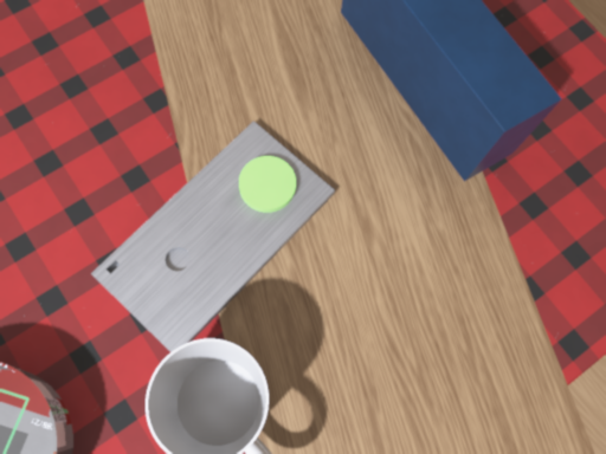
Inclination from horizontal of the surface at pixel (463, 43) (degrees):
0
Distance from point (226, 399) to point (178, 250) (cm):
13
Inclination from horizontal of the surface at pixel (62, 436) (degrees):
87
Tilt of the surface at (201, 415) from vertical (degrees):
90
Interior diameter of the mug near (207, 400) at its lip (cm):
8
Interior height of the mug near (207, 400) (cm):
7
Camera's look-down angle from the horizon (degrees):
72
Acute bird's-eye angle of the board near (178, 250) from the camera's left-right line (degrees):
48
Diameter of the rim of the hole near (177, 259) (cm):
2
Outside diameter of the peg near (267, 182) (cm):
5
